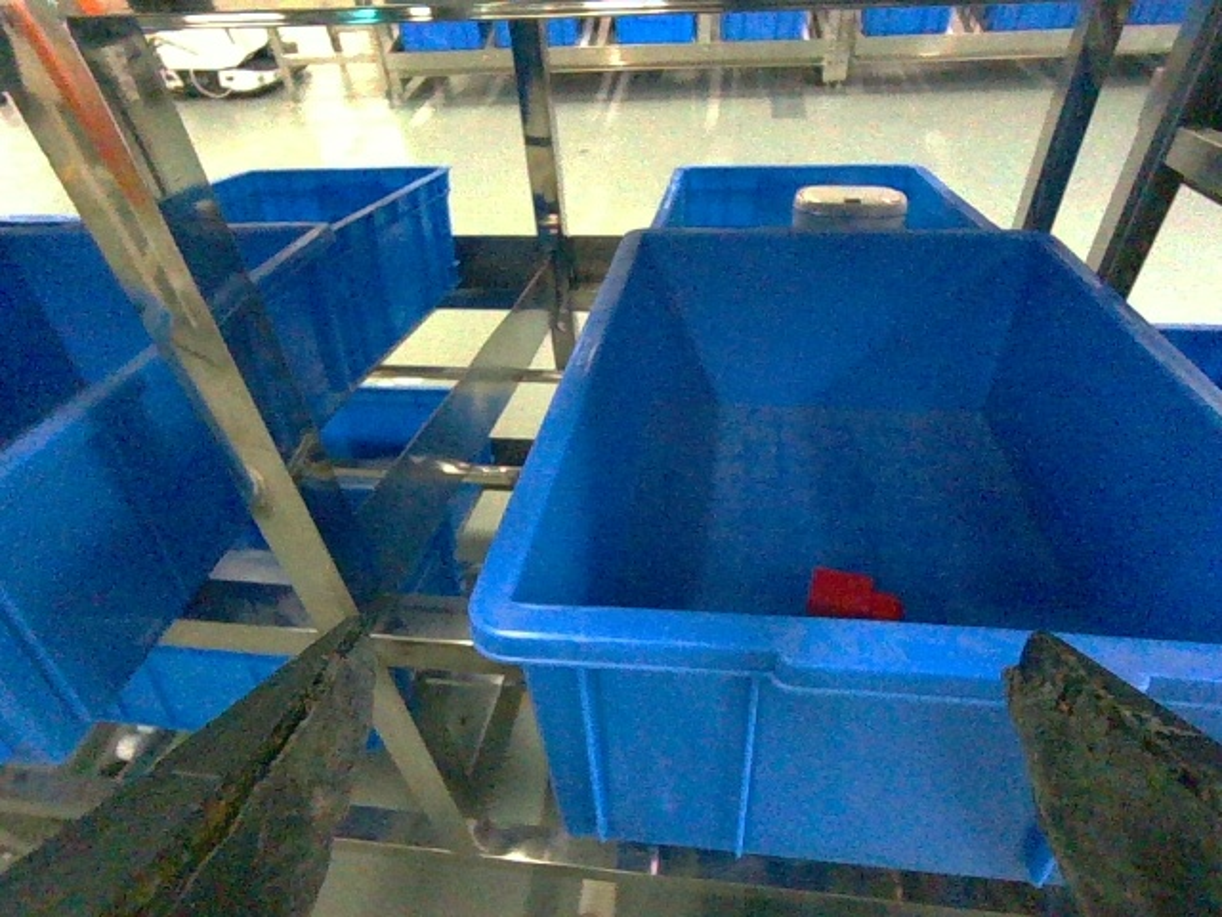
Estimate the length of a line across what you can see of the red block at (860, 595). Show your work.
Actual span ≈ 5.4 cm
Edge pixels: (809, 591), (899, 599)
Span in pixels = √((899 - 809)² + (599 - 591)²) = 90 px
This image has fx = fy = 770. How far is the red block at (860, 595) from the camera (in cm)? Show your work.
Distance from the camera = focal length × actual span / span in pixels = 770 × 5.4 / 90 = 46.2 cm
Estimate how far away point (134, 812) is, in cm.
6.8
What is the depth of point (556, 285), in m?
1.090
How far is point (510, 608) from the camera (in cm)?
28.9
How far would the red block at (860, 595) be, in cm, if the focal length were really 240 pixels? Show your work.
Distance from the camera = focal length × actual span / span in pixels = 240 × 5.4 / 90 = 14.4 cm
